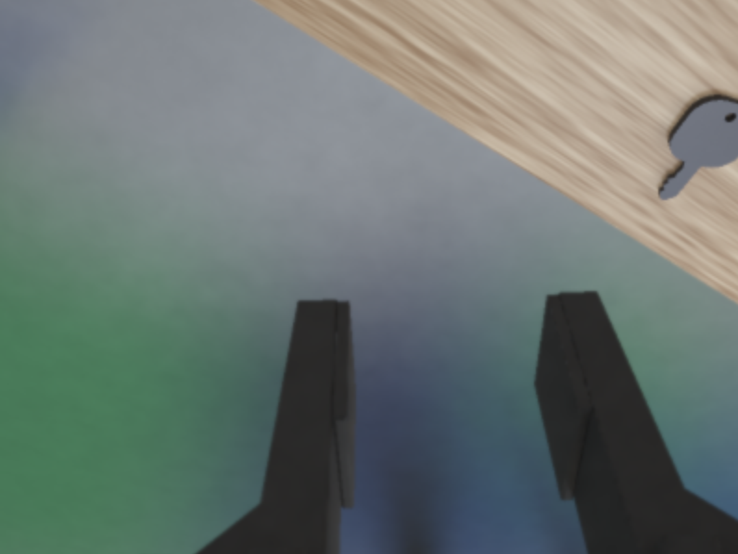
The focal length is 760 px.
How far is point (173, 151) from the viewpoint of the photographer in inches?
45.94

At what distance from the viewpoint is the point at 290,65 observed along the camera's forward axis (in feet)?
3.412

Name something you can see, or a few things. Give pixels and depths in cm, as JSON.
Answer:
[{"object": "key", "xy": [709, 138], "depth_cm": 26.5}]

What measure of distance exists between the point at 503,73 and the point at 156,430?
5.632 ft

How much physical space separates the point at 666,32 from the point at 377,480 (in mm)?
1838

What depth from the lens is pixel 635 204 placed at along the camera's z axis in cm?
29.5

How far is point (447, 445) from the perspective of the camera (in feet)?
5.979

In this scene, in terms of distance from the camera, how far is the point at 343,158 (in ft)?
3.812

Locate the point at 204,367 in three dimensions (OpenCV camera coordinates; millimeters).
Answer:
(-342, 189, 1614)

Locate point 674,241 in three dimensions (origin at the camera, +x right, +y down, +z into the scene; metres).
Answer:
(0.126, -0.015, 0.310)

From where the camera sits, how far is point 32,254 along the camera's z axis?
1365 mm

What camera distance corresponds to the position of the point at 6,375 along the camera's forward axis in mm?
1667

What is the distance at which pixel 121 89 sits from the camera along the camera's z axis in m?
1.085
